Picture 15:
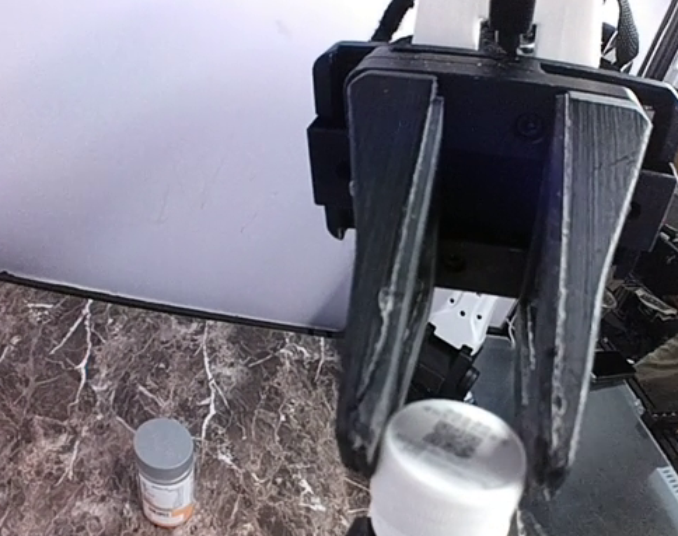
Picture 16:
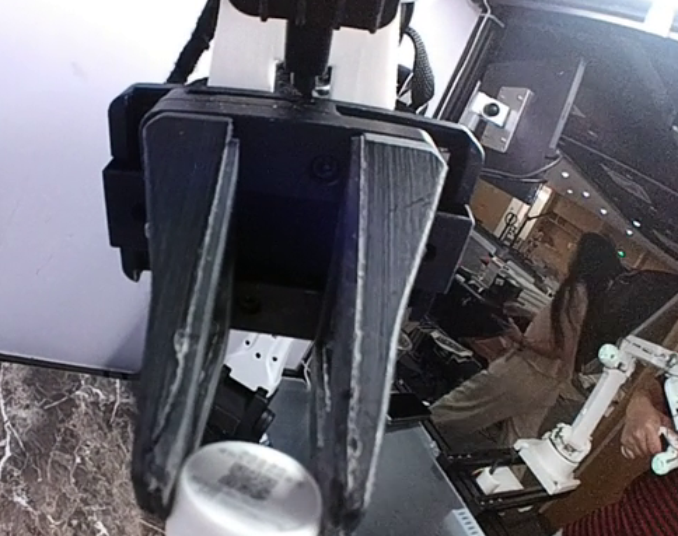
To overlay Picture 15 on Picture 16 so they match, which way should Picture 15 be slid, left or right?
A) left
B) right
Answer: A)
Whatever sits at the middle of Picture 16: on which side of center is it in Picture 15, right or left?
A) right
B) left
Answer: A)
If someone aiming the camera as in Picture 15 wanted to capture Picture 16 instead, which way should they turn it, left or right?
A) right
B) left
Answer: A)
